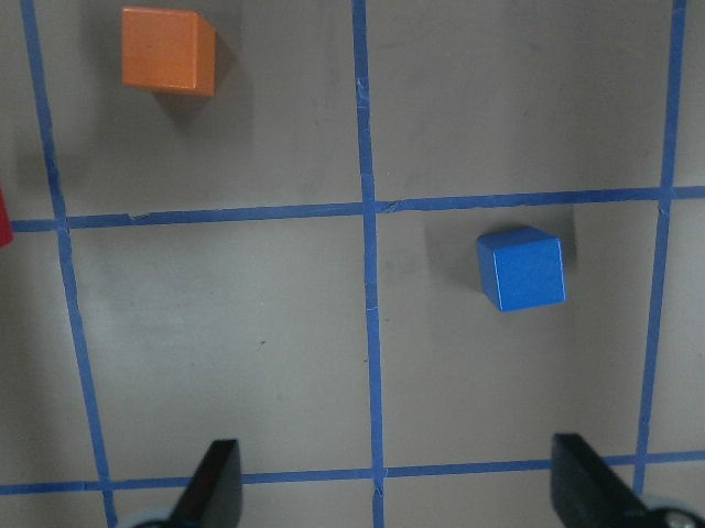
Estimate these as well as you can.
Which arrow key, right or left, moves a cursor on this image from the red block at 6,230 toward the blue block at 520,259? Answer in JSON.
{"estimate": "right"}
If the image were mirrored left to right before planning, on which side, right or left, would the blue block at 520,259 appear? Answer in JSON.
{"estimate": "left"}
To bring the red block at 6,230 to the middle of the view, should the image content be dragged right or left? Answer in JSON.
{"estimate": "right"}
